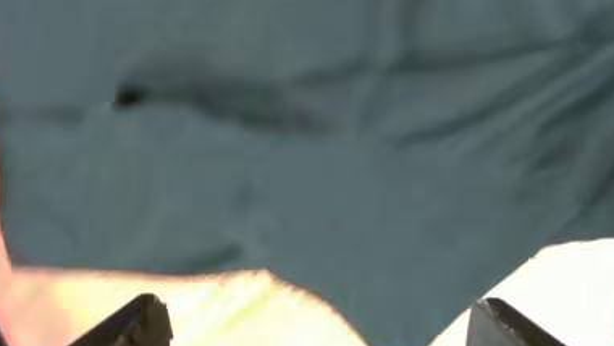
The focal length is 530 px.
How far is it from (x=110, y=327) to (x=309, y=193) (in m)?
0.28

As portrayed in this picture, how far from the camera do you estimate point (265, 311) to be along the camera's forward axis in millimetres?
408

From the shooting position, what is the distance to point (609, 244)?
26.8 cm

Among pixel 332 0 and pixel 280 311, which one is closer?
pixel 332 0

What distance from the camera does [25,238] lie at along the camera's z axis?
1.847ft

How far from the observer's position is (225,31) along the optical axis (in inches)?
13.98

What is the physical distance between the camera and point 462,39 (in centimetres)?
27.6

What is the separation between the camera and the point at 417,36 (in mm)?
288

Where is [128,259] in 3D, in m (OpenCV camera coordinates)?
(-0.160, 0.077, 0.479)

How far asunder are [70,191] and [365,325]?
307mm

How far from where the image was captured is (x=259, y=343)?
421 millimetres

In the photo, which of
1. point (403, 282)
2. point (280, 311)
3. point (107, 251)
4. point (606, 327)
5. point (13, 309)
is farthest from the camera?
point (13, 309)

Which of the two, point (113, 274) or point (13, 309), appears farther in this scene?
point (13, 309)

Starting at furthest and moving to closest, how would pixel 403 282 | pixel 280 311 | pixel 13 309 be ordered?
pixel 13 309
pixel 280 311
pixel 403 282

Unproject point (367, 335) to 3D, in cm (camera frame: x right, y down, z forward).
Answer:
(4.1, 10.9, 36.2)

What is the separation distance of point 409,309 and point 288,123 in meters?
0.14

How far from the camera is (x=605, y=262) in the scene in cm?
27.2

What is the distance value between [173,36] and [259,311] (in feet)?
0.71

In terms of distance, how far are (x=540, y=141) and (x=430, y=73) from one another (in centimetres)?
6.9

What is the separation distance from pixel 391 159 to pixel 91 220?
1.017ft

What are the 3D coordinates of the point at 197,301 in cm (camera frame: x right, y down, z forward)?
(-9.0, 10.6, 44.5)

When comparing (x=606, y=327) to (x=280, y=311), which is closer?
(x=606, y=327)

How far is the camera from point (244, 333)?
426 millimetres
